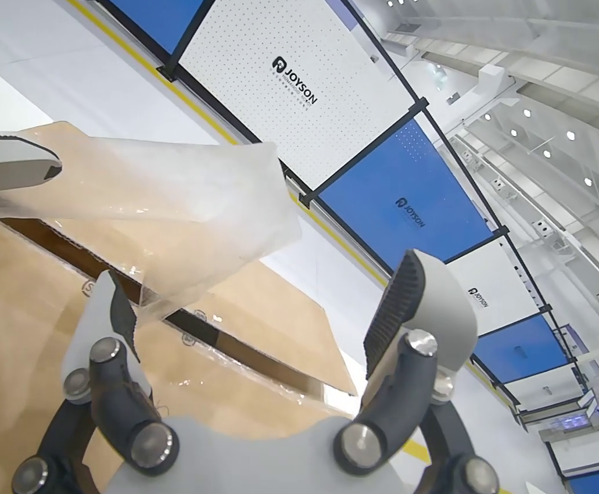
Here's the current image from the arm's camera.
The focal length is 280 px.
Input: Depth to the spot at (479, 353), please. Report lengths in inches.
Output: 146.7 inches.
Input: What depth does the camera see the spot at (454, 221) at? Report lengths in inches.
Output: 107.9 inches.
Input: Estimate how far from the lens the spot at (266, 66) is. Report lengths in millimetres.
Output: 1968 millimetres.
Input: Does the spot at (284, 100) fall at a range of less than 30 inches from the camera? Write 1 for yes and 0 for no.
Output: 0
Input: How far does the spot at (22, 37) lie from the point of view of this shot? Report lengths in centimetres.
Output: 113.3 centimetres.
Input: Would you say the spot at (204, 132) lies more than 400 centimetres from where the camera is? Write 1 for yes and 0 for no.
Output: 0
